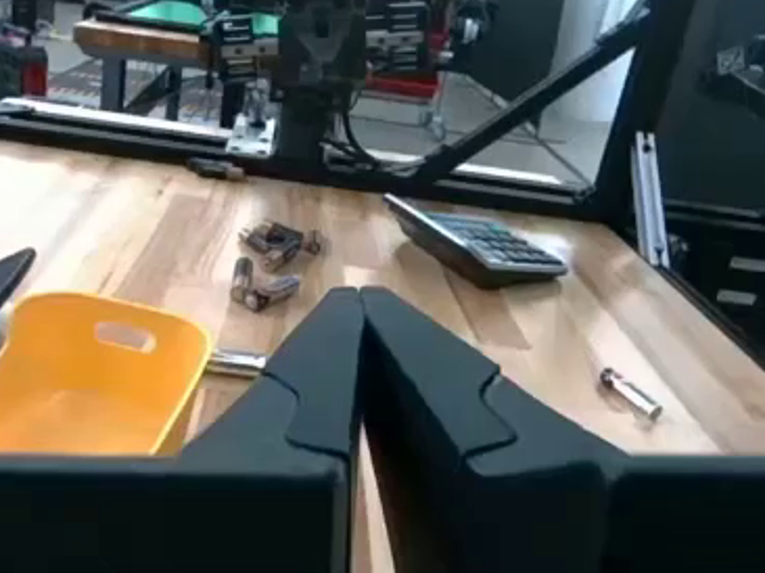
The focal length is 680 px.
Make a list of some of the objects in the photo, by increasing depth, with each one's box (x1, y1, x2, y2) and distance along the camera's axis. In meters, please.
silver battery: [207, 349, 268, 379], 0.410 m
black calculator: [385, 194, 569, 289], 0.576 m

